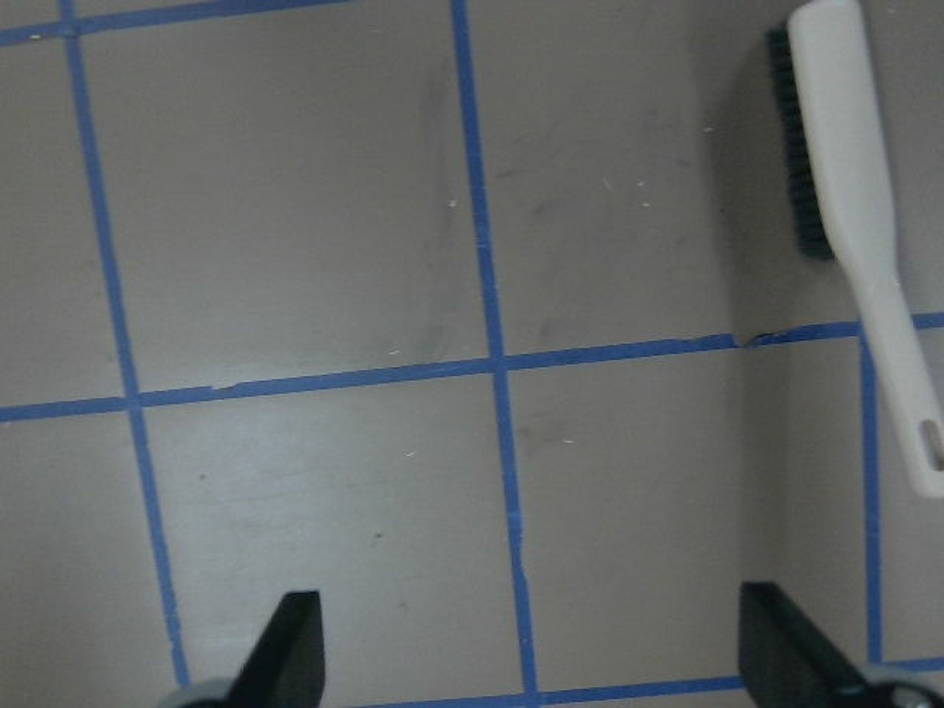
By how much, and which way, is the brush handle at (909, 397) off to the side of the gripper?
21.8 centimetres right

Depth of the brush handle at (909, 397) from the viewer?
36.4 centimetres

